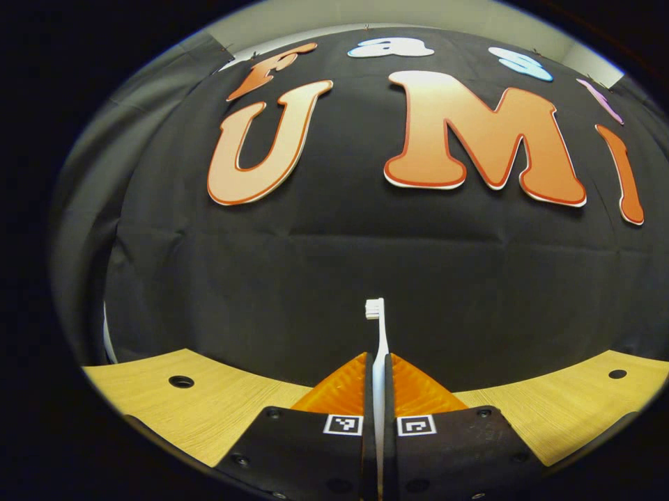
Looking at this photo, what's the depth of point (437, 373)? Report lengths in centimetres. 29.0
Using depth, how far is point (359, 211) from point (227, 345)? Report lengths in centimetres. 40.6
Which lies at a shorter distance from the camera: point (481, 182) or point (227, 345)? point (481, 182)
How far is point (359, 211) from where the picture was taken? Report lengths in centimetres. 32.2
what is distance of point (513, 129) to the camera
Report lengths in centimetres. 23.5
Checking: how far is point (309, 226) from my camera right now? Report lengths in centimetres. 34.4
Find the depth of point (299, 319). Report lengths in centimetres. 35.1
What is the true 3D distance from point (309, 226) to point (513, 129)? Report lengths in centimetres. 40.3
